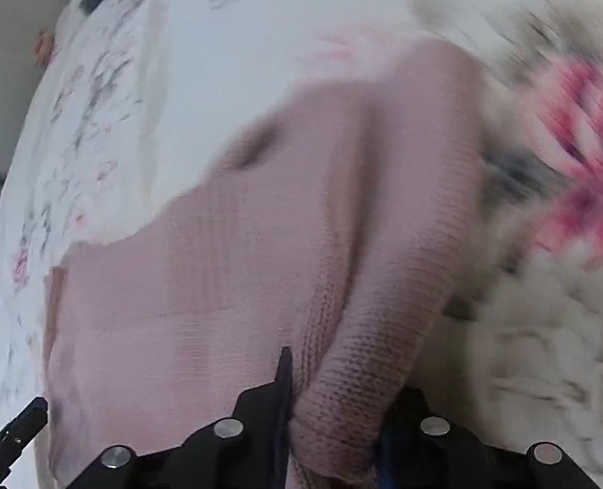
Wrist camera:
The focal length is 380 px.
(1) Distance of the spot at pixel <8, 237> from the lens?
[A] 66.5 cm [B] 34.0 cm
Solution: [A] 66.5 cm
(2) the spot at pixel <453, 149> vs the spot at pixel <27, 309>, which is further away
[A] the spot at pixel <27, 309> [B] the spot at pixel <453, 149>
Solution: [A] the spot at pixel <27, 309>
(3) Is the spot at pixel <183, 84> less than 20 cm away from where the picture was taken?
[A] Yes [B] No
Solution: [B] No
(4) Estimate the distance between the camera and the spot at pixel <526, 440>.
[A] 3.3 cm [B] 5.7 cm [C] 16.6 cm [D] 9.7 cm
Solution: [D] 9.7 cm
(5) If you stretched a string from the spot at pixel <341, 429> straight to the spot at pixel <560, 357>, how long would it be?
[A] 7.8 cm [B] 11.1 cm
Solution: [A] 7.8 cm
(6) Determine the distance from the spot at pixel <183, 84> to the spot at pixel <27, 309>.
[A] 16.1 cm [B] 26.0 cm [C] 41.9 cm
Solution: [C] 41.9 cm
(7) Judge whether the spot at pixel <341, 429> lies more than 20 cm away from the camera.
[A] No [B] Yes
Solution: [A] No
